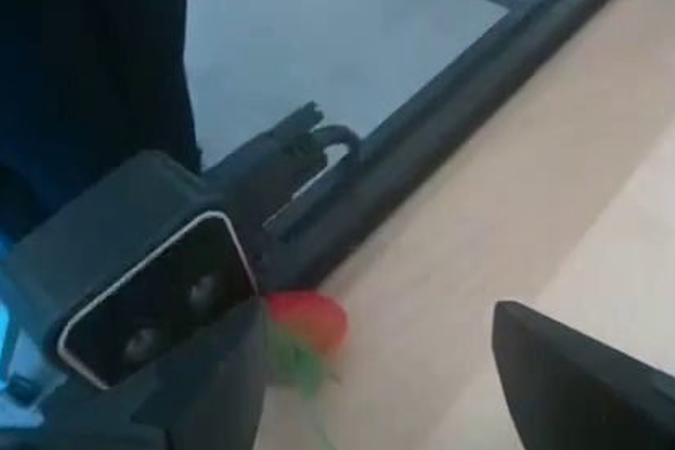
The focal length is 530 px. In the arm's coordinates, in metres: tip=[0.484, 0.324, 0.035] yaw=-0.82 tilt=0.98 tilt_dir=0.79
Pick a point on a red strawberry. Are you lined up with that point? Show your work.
Red strawberry: at (306, 324)
Spot straight below the gripper: (377, 399)
Error right in the image ≈ -0.018 m
Error up in the image ≈ 0.018 m
Image right, in the arm's axes = (cos(yaw), sin(yaw)) = (cos(-0.82), sin(-0.82)) = (0.682, -0.731)
Image up, in the arm's axes = (-sin(yaw), cos(yaw)) = (0.731, 0.682)
Move = error right × image right + error up × image up = -0.018 × (0.682, -0.731) + 0.018 × (0.731, 0.682) = (0.001, 0.025) m
Target = tip + move = (0.484, 0.324) + (0.001, 0.025) = (0.485, 0.349) m
Length of the move = √(0.001² + 0.025²) = 0.025 m
Lined up (within 0.02 m)? 0.025 ≥ 0.02, so no
